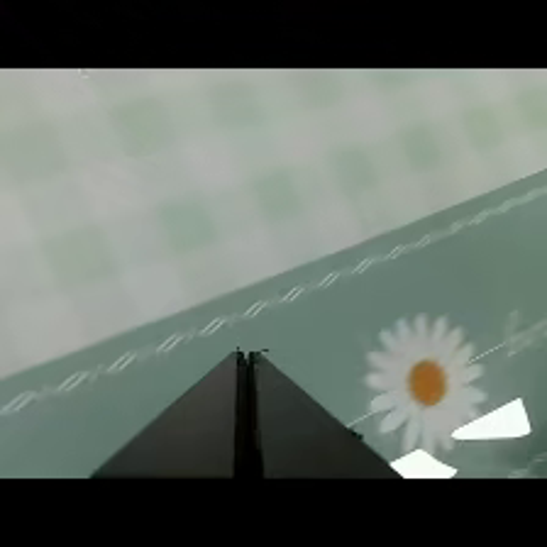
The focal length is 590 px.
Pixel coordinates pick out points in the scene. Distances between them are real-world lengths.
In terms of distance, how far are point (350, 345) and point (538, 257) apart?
0.223 meters

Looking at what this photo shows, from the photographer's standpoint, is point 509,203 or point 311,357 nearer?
point 311,357

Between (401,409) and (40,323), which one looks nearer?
(40,323)

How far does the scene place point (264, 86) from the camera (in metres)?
0.447

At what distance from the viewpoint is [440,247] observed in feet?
1.645

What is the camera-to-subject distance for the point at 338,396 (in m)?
0.446

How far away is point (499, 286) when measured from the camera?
20.57 inches

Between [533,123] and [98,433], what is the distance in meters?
0.488

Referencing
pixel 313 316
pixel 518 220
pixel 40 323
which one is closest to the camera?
pixel 40 323

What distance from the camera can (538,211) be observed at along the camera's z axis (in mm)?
554

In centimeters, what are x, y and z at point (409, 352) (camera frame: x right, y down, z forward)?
(12.5, 5.7, 47.6)

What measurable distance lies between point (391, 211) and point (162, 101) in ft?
0.671

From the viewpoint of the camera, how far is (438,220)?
504mm

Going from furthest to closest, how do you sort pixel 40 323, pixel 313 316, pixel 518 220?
1. pixel 518 220
2. pixel 313 316
3. pixel 40 323

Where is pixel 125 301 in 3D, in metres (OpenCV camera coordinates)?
(-0.086, 0.012, 0.389)

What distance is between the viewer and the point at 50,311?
369 mm

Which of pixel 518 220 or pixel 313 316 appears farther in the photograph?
pixel 518 220

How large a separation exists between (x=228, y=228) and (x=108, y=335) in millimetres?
114

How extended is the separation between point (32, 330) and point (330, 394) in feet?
0.714

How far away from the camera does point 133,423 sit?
15.09 inches

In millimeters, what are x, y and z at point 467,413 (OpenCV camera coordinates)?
(179, 110, 494)

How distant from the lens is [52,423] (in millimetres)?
364

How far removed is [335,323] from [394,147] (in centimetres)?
16.2
